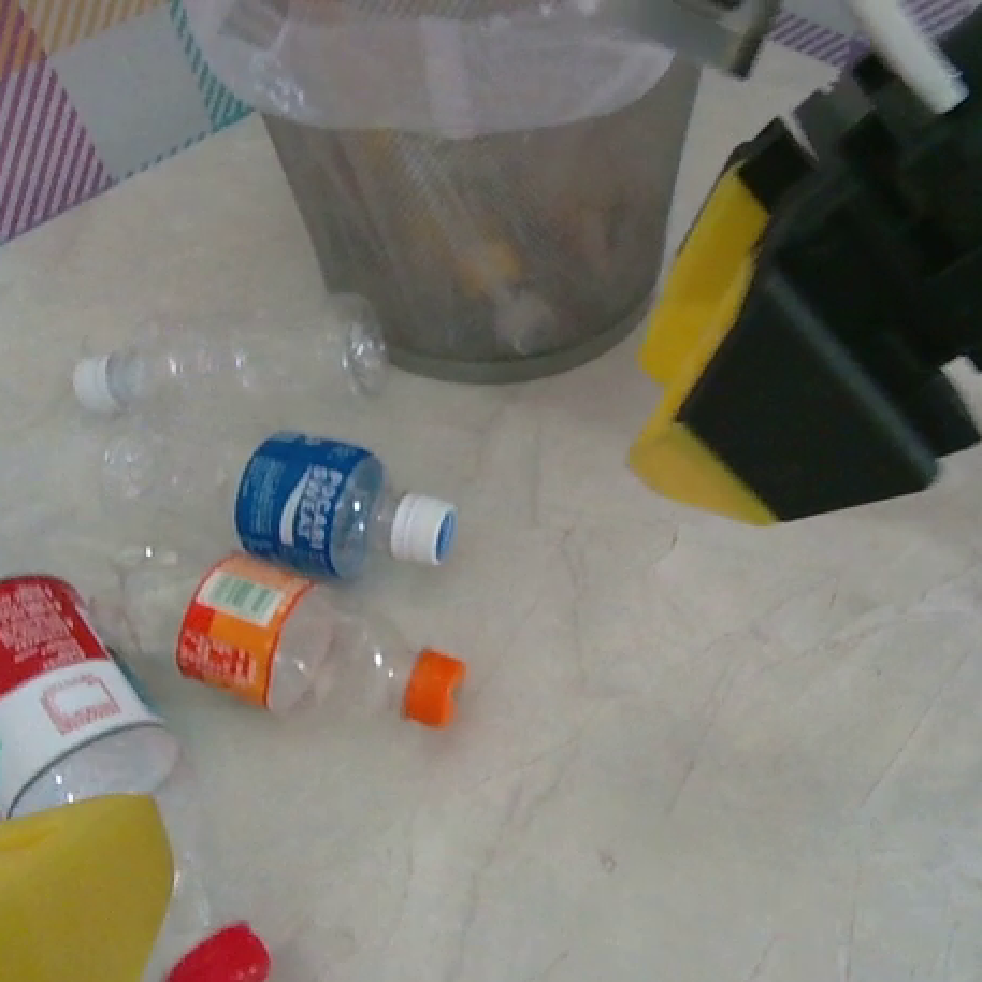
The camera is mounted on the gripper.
Compared with the fingertips, the red label at 20,628 sits off to the side by 8.8 inches to the left.
Only counting the approach direction, the red label at 20,628 is forward of the fingertip plane by 8.3 inches.
